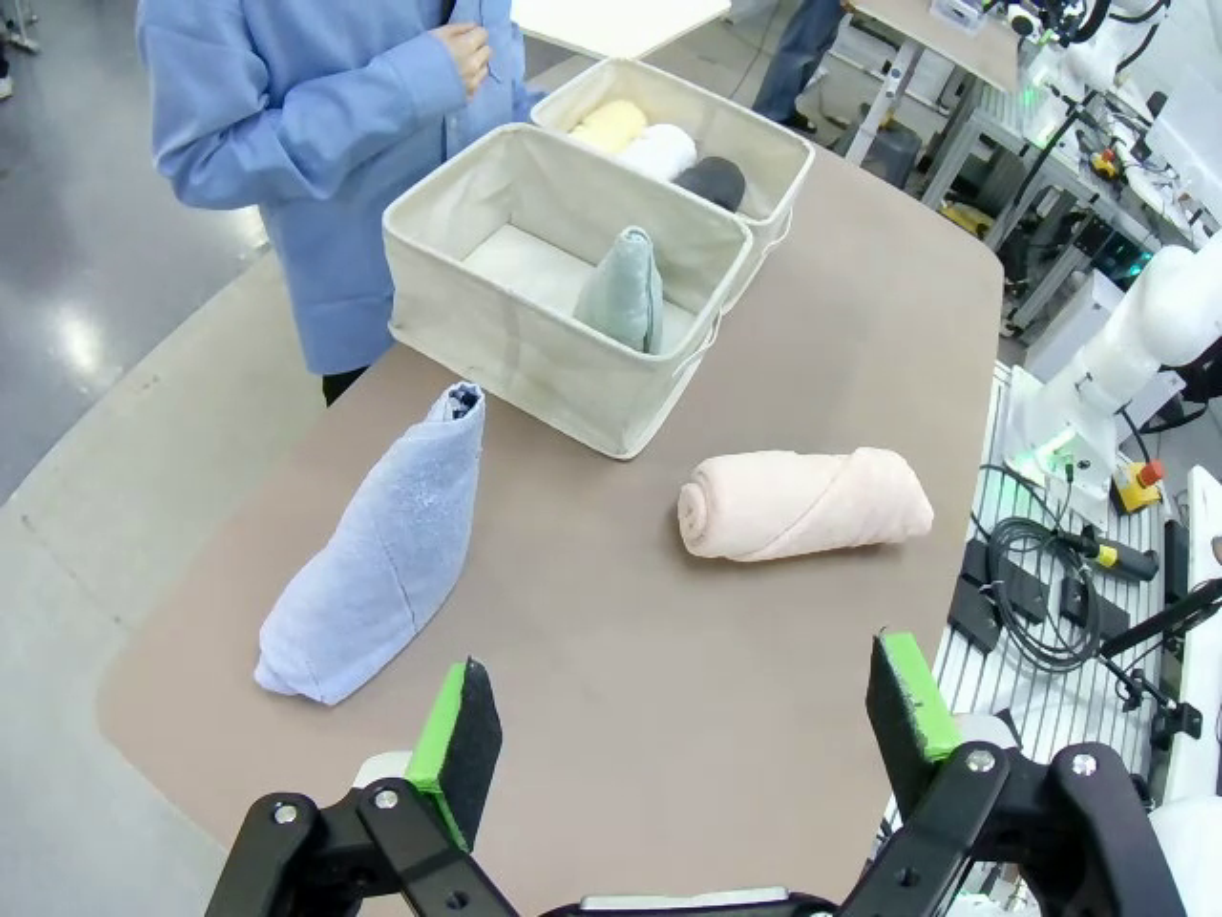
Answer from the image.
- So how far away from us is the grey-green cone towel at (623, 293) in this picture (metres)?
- 0.558 m
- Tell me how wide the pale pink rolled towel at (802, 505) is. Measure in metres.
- 0.085 m
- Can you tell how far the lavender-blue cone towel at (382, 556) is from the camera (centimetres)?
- 42.2 cm
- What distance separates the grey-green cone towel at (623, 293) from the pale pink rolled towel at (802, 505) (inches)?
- 9.0 in
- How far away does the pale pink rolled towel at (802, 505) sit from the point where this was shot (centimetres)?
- 55.5 cm
